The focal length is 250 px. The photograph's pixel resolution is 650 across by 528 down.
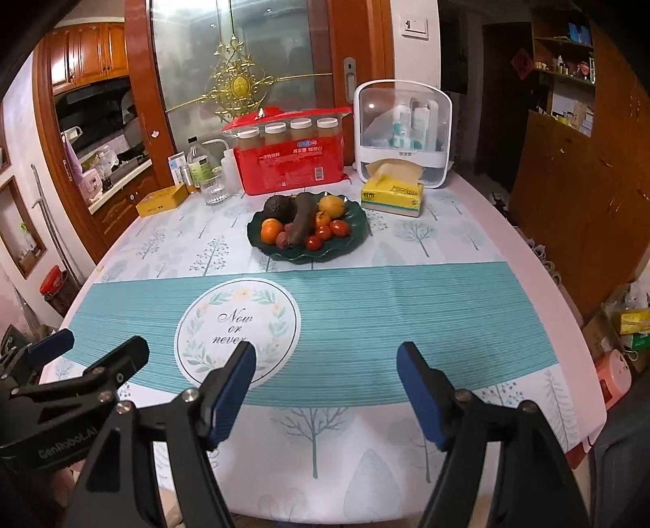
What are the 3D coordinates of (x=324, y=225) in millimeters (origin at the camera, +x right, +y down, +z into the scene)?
(-3, -104, 468)

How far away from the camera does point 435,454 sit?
0.201 m

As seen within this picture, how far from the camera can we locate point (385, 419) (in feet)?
0.788

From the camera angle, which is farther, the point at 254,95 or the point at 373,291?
the point at 254,95

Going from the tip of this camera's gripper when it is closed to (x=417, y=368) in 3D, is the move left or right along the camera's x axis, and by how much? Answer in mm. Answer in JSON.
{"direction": "right", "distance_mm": 36}

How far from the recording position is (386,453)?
21.2cm

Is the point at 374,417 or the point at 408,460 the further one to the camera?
the point at 374,417

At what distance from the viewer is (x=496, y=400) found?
23.0cm

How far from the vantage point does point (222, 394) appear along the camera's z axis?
2.95 inches

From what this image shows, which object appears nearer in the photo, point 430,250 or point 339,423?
point 339,423

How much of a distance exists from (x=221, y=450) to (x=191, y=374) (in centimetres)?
11.8

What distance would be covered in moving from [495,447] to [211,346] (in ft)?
1.310

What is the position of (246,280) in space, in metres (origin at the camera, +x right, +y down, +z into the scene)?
(-0.137, 0.002, 0.414)

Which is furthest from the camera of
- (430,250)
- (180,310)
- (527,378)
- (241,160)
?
(241,160)

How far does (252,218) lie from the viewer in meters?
0.564

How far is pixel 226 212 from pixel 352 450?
1.974 feet

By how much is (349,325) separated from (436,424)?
0.269 metres

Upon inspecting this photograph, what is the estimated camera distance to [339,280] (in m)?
0.400

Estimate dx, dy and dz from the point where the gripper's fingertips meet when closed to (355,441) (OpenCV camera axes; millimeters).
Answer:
(30, 138, 96)

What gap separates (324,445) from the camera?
0.736ft

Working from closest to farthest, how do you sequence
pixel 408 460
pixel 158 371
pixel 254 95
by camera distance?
pixel 408 460, pixel 158 371, pixel 254 95

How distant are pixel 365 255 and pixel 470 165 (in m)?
3.478

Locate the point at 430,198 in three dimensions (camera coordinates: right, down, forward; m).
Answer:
(0.271, -0.213, 0.585)

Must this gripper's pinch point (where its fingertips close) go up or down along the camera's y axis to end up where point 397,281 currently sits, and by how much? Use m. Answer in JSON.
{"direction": "up", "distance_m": 0.034}

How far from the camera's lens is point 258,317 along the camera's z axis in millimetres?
356

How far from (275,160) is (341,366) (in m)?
0.530

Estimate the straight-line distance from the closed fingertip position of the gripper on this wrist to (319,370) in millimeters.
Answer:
179
